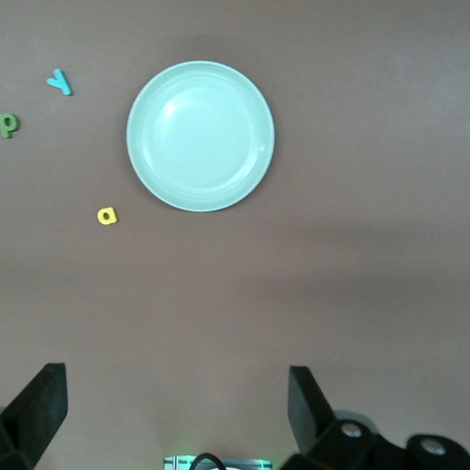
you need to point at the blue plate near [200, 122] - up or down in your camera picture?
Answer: I'd say up.
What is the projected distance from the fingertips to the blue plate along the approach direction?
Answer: It's 38.5 centimetres.
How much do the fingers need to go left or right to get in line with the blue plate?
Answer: About 0.6 centimetres right.
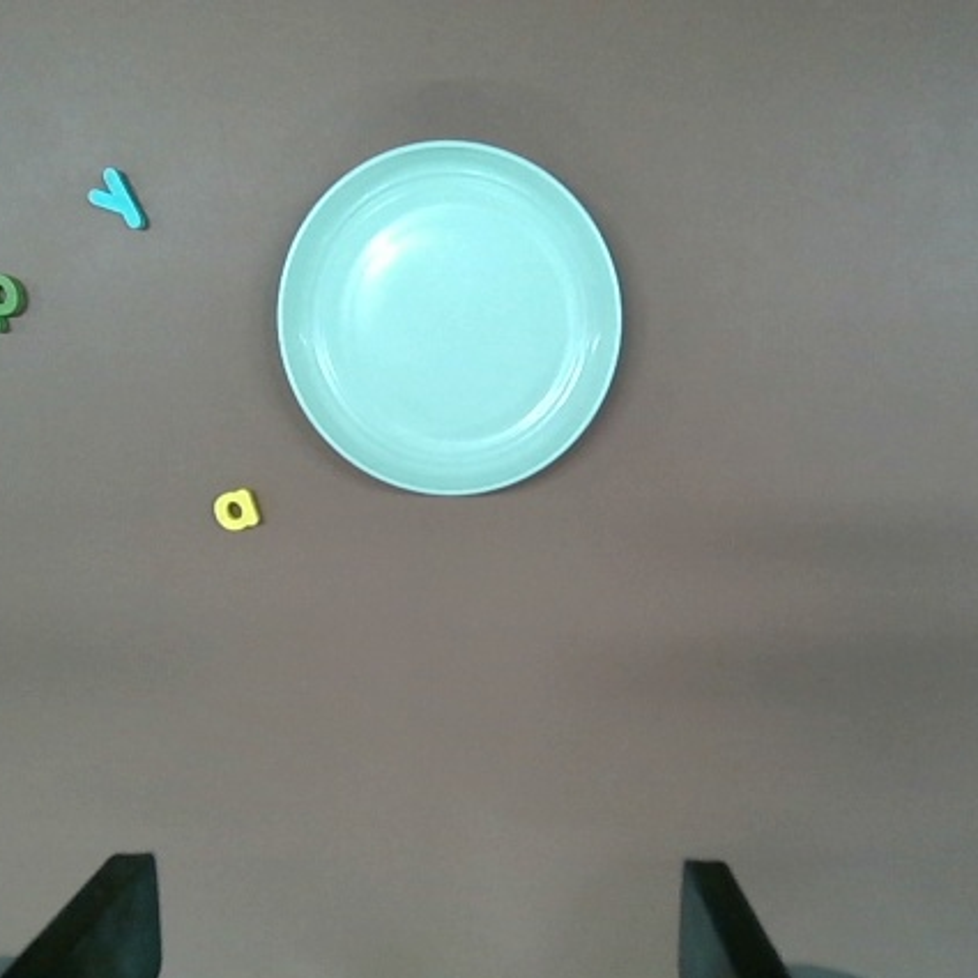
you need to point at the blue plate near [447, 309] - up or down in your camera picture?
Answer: I'd say up.
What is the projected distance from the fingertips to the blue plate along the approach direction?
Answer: It's 38.8 centimetres.
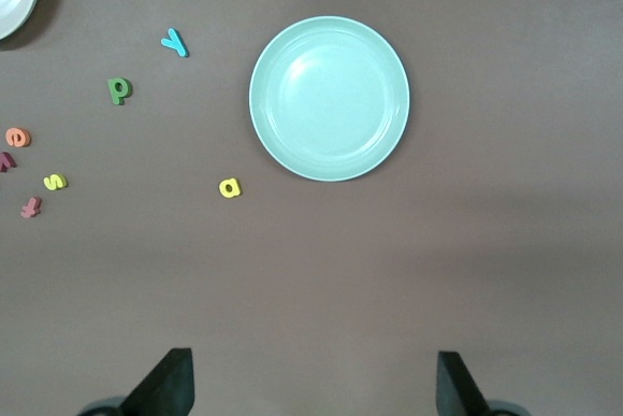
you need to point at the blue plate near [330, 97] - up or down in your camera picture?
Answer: I'd say up.
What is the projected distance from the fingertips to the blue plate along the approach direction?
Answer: It's 38.9 centimetres.
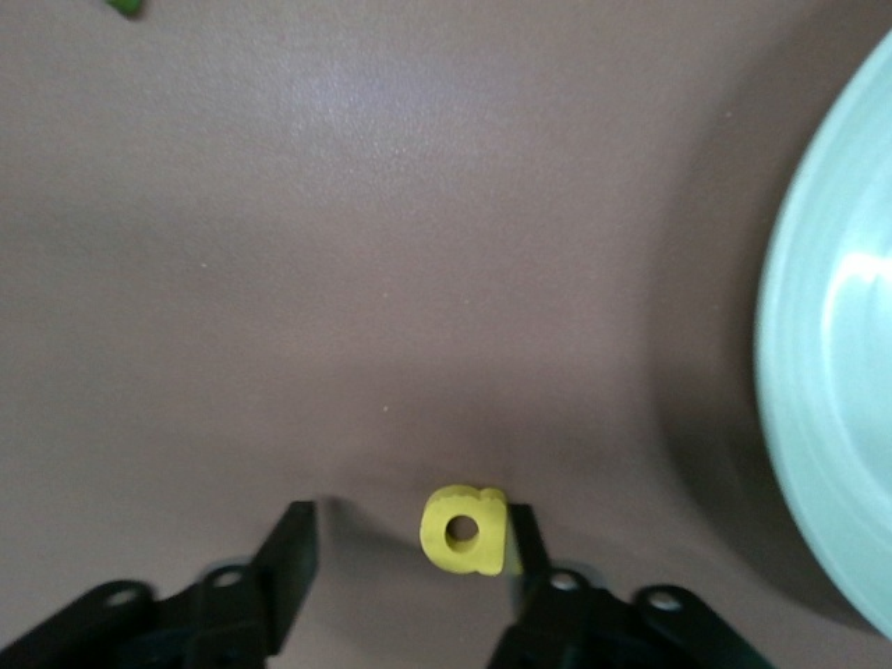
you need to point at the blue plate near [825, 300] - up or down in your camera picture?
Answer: I'd say up.
